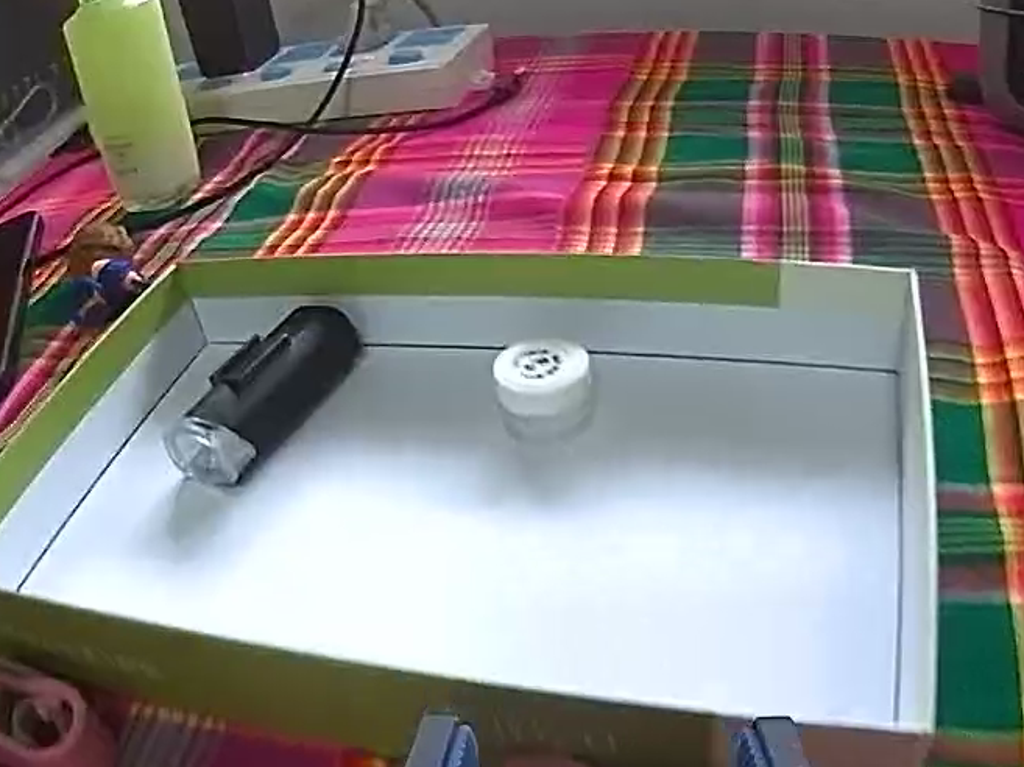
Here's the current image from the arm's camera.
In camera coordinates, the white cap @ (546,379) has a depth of 25.2 cm.
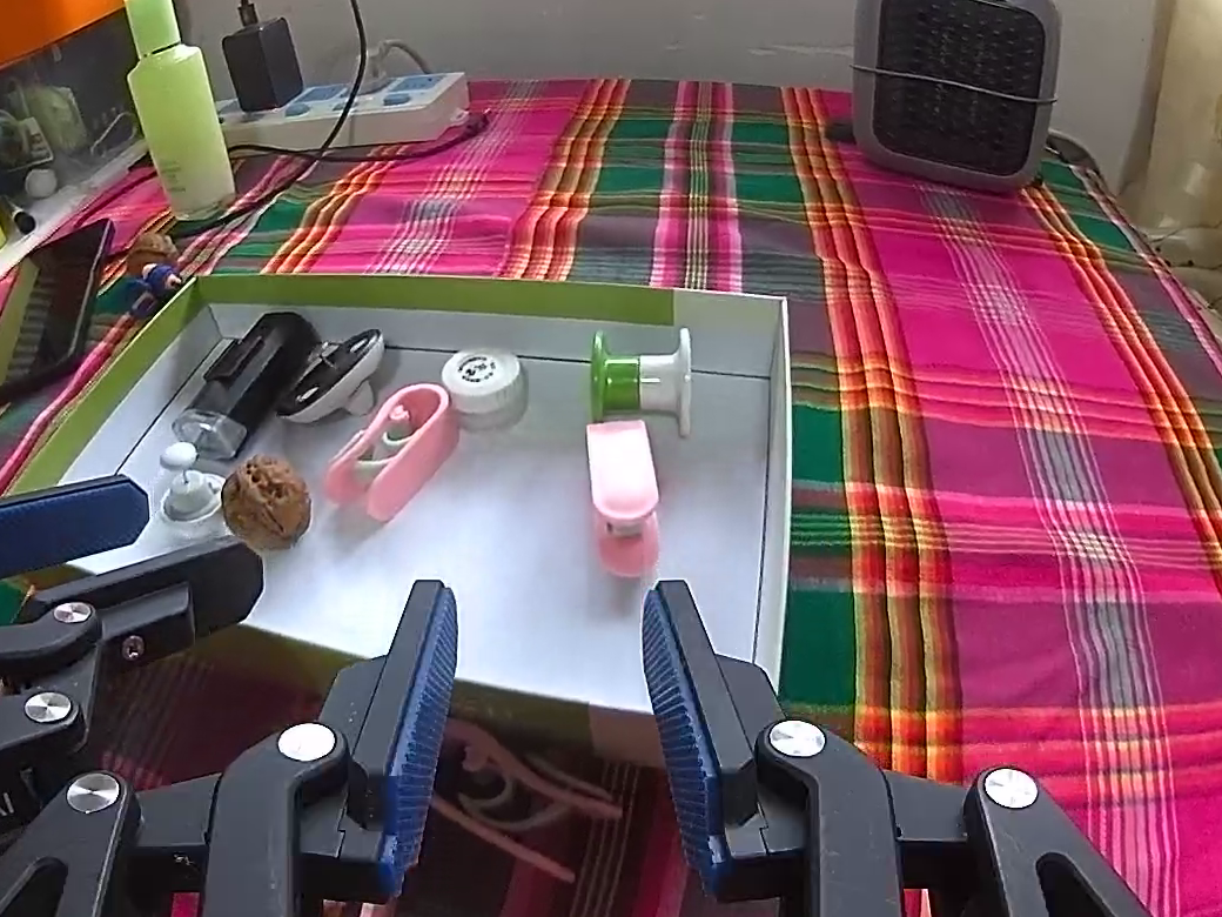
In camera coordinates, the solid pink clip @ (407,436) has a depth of 23.4 cm.
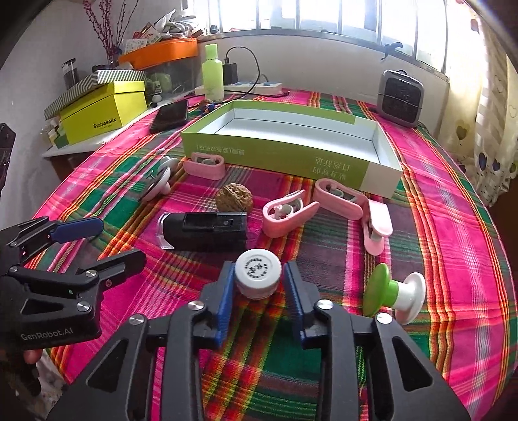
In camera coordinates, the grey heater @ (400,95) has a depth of 30.9 cm.
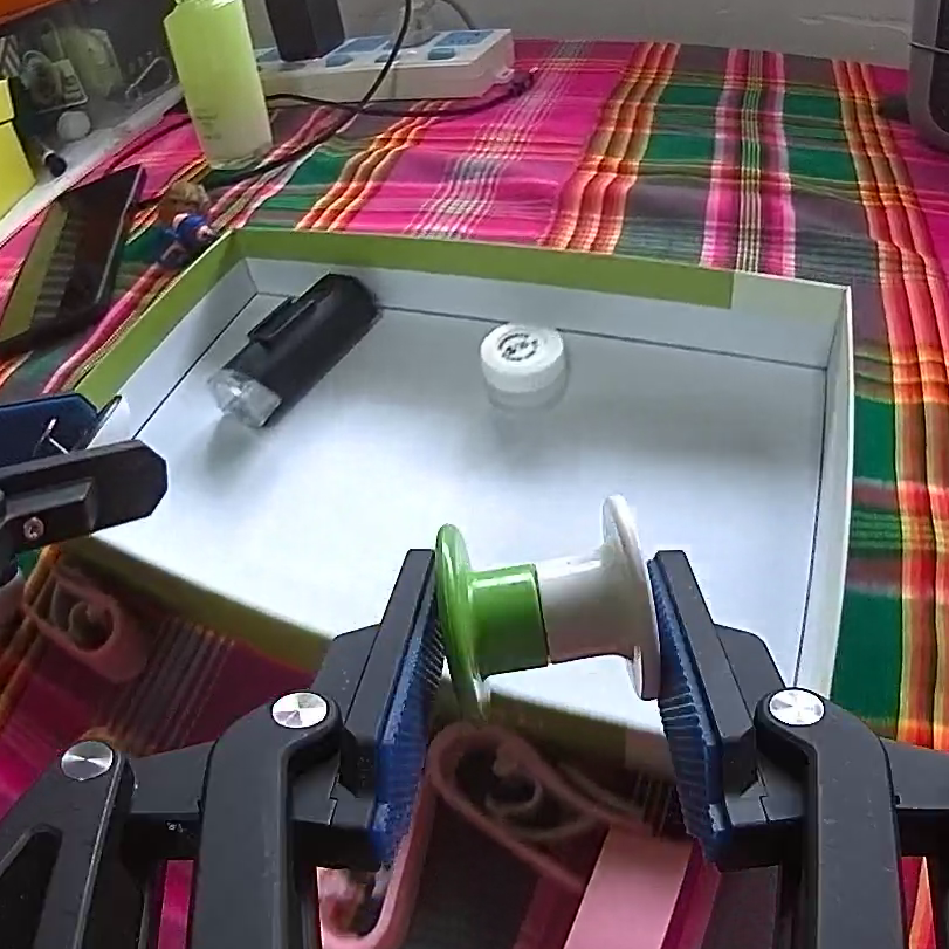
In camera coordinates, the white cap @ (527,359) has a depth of 22.2 cm.
